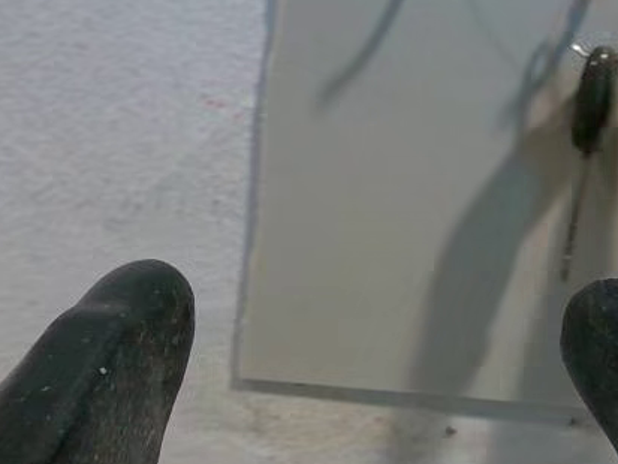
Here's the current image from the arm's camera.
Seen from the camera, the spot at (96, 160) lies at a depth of 21 centimetres.
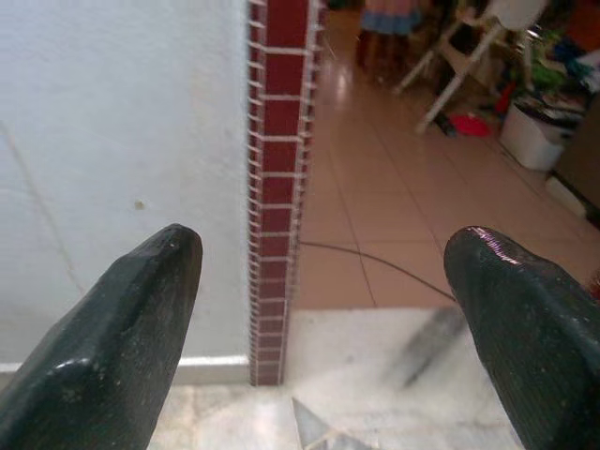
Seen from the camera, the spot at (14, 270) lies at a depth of 59 centimetres.
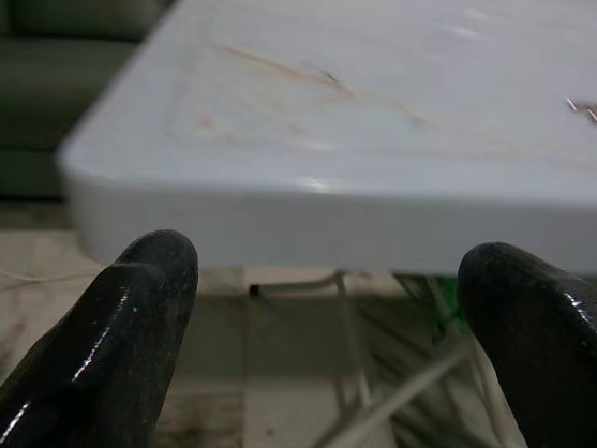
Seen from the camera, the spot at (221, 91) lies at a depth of 25 centimetres.
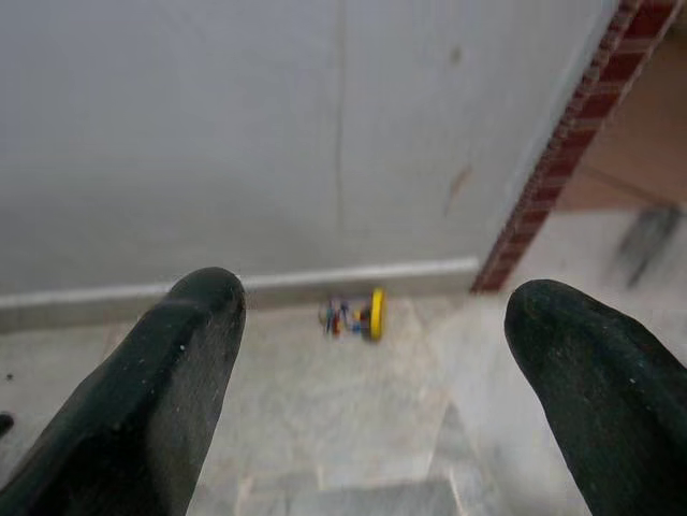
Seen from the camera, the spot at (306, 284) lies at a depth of 82 centimetres.
